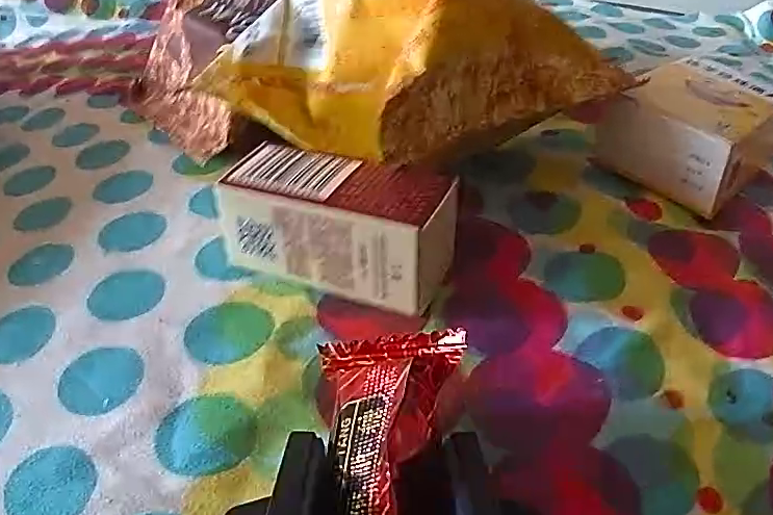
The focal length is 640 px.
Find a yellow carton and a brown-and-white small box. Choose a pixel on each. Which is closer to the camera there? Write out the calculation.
Yellow carton: at (692, 125), depth ≈ 19.1 cm
Brown-and-white small box: at (334, 229), depth ≈ 16.2 cm
Depths: 16.2 < 19.1
Closer to the camera: brown-and-white small box
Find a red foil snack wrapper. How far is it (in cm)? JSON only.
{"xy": [385, 415], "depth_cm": 11.6}
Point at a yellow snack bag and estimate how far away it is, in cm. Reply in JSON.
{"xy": [415, 62], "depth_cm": 14.9}
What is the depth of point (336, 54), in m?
0.189
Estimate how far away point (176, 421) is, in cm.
14.5
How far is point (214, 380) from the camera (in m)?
0.155
